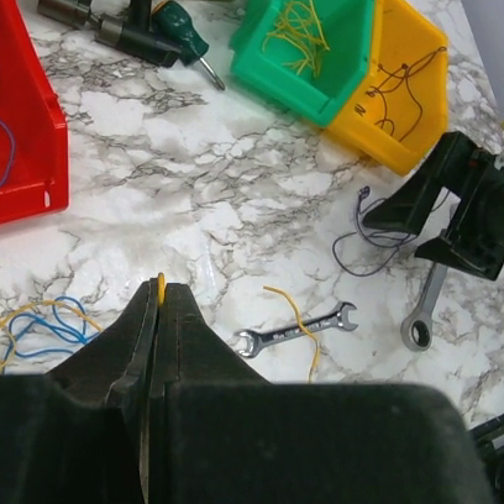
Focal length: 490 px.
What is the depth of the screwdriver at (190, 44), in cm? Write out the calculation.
Physical size ≈ 9.8 cm
Edges: (160, 3), (223, 89)
Size in the image = √((223 − 160)² + (89 − 3)²) = 107 px
Distance from the camera = focal length × physical size ÷ size in the image = 490 × 9.8 ÷ 107 = 44.9 cm
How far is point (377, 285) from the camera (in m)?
0.516
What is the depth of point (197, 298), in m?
0.408
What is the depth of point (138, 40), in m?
0.425
